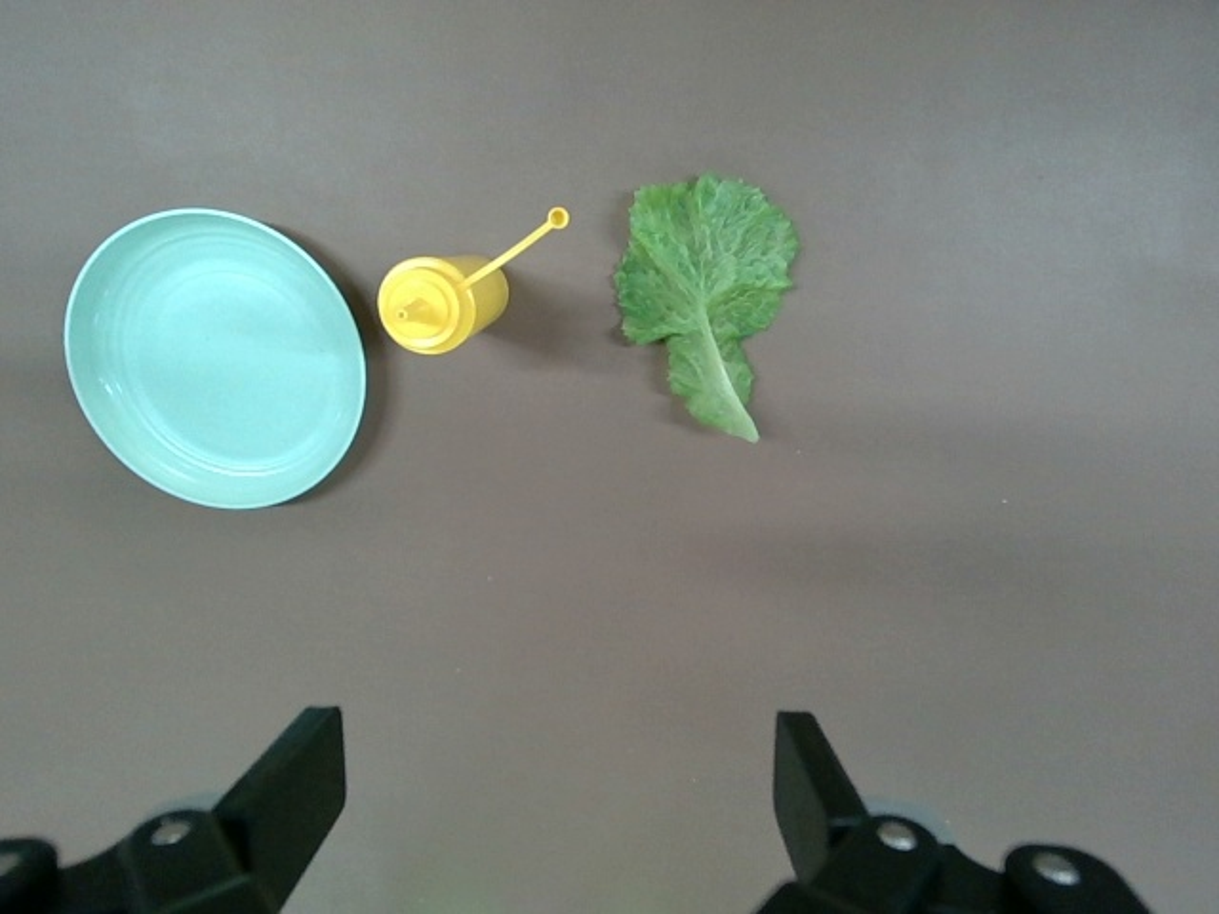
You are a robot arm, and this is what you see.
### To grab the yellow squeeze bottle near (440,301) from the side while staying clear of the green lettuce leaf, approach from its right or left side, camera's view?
Left.

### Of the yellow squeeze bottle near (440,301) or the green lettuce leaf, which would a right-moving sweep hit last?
The green lettuce leaf.

